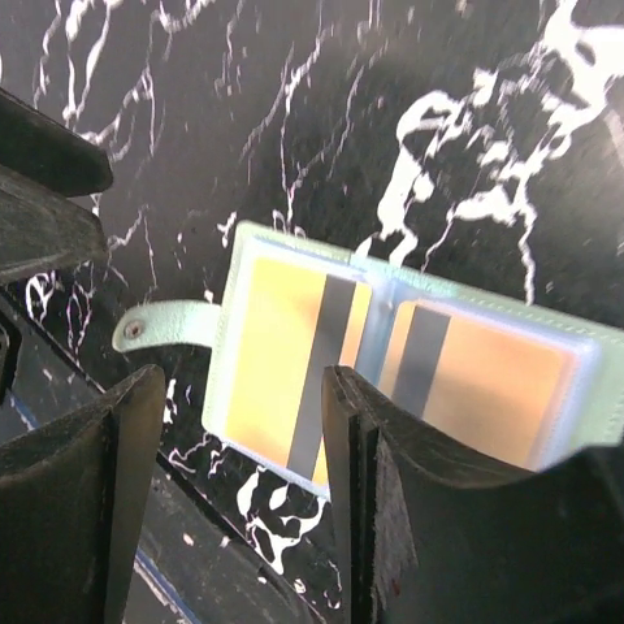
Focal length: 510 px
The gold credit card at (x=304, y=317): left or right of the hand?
Right.
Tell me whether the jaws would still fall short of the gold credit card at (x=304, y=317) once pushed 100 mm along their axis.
No.
